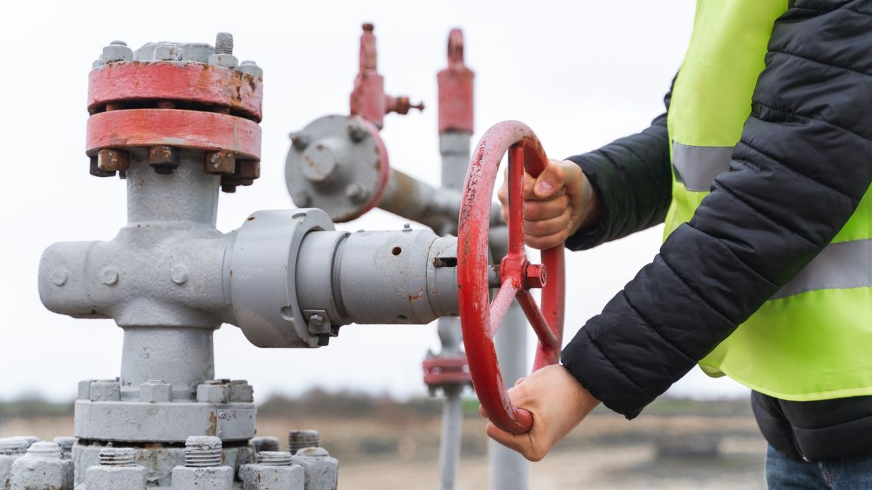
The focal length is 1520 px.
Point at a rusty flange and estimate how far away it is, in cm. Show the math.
Location: (176, 110)
Endpoints: (89, 101), (260, 117)
Size in pixels = √((260 - 89)² + (117 - 101)²) = 172 px
Physical size ≈ 21.3 cm
Depth = focal length × physical size / size in pixels = 1520 × 21.3 / 172 = 188.2 cm
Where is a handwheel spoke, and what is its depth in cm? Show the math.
Location: (516, 199)
Endpoints: (516, 145), (516, 253)
Size in pixels = 253 - 145 = 108 px
Physical size ≈ 12.2 cm
Depth = focal length × physical size / size in pixels = 1520 × 12.2 / 108 = 171.7 cm
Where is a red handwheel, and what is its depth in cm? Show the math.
Location: (509, 270)
Endpoints: (504, 121), (507, 430)
Size in pixels = √((507 - 504)² + (430 - 121)²) = 309 px
Physical size ≈ 32.6 cm
Depth = focal length × physical size / size in pixels = 1520 × 32.6 / 309 = 160.4 cm
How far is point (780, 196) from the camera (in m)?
1.594
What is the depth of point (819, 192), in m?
1.596
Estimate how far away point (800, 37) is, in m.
1.639
